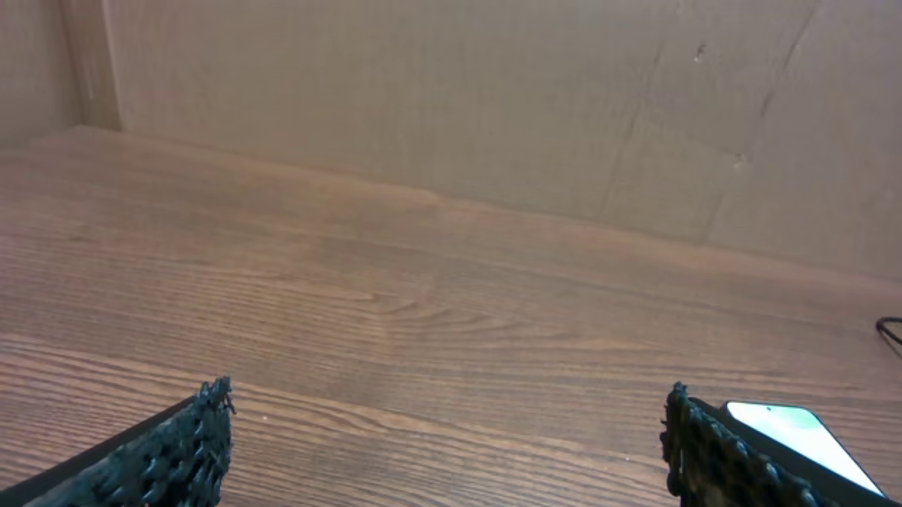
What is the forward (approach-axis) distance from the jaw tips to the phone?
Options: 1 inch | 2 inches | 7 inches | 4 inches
7 inches
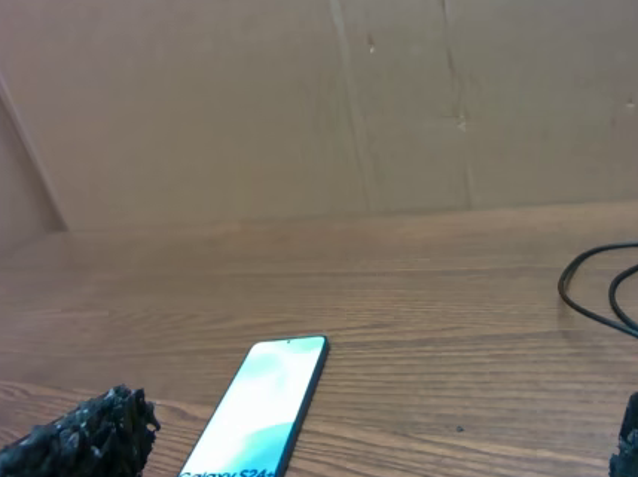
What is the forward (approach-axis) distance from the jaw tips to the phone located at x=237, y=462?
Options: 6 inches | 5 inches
6 inches
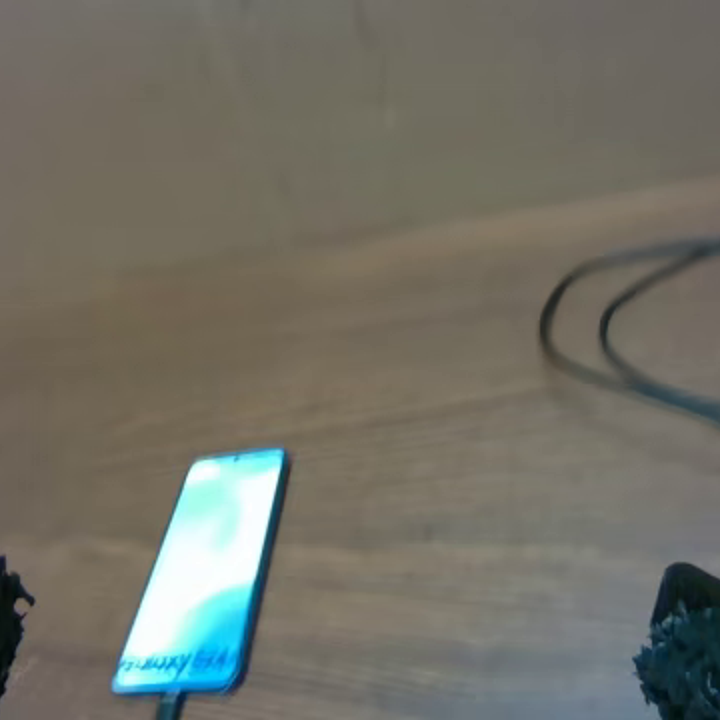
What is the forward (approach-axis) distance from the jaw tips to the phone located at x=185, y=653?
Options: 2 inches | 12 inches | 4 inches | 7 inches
7 inches
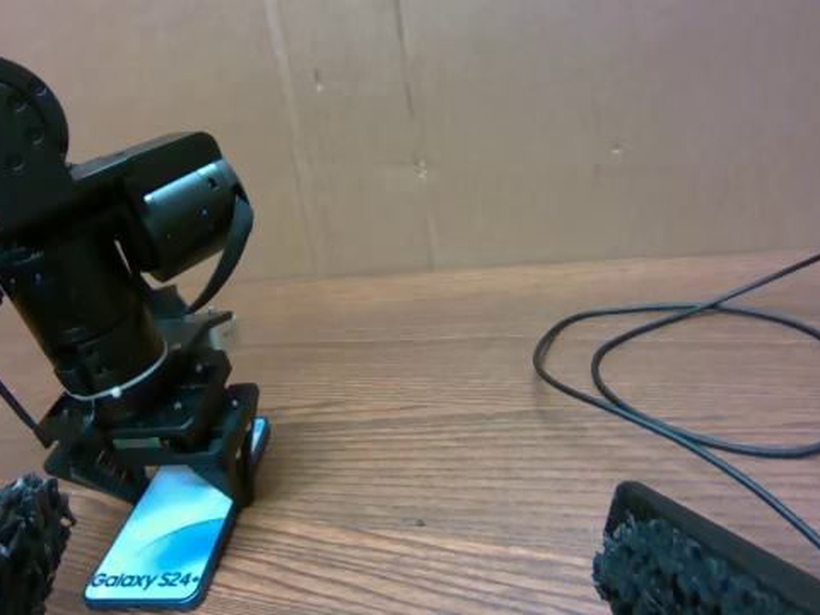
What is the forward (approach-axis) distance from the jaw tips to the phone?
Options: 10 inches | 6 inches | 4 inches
6 inches
